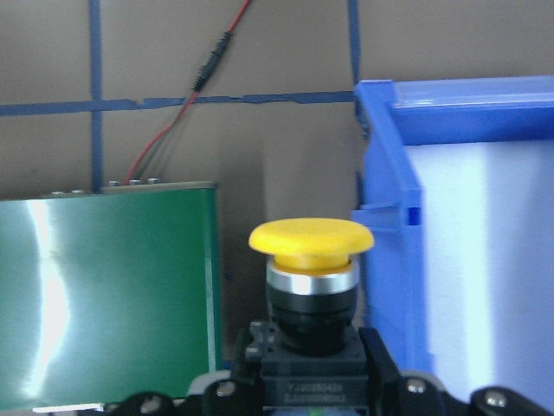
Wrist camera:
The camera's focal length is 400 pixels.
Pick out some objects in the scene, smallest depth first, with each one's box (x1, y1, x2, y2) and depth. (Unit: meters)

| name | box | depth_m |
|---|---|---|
| green board | [0, 184, 220, 410] | 0.290 |
| blue plastic bin | [352, 76, 554, 410] | 0.345 |

